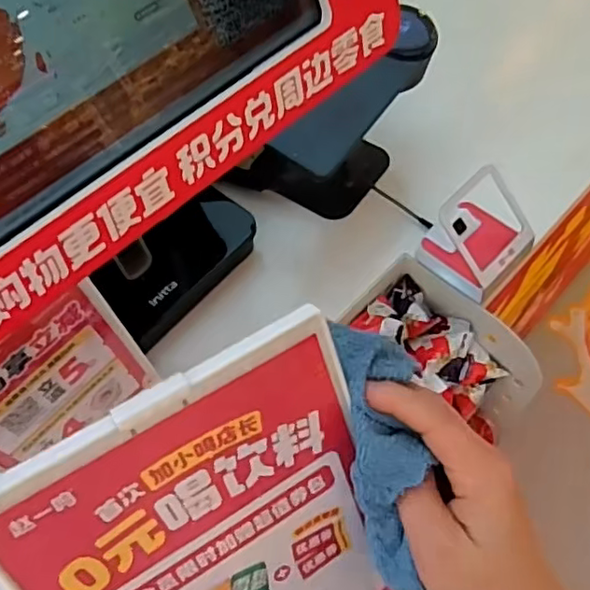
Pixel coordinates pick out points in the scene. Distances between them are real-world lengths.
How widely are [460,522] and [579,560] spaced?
1698 mm

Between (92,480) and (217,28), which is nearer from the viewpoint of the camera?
(92,480)

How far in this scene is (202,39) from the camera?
1.233 feet

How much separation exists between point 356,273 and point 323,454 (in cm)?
78.8

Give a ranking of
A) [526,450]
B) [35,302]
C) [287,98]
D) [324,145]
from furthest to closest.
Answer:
[526,450], [324,145], [287,98], [35,302]

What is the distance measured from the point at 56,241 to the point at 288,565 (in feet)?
0.71

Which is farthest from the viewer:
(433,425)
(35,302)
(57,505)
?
(35,302)

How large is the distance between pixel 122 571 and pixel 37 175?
0.725ft

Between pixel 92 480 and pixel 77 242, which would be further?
pixel 77 242

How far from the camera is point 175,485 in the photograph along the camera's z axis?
0.807 ft

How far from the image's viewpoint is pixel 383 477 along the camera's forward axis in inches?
10.45

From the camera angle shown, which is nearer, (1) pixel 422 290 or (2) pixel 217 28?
(2) pixel 217 28

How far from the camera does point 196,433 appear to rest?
24.2 cm

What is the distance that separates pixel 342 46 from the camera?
0.42 meters

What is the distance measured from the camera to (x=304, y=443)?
0.27m

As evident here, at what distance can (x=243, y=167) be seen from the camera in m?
0.78

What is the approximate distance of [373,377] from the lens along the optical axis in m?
0.28

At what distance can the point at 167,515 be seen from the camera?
0.25 metres

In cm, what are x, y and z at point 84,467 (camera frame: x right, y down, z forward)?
(-7.8, 6.4, 22.5)

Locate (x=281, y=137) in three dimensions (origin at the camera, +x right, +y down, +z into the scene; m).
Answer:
(-0.013, -0.147, 0.567)

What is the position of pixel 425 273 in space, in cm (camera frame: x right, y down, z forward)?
(15.1, -2.4, 70.7)

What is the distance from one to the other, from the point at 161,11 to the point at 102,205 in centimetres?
11.8

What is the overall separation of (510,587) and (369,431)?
85mm
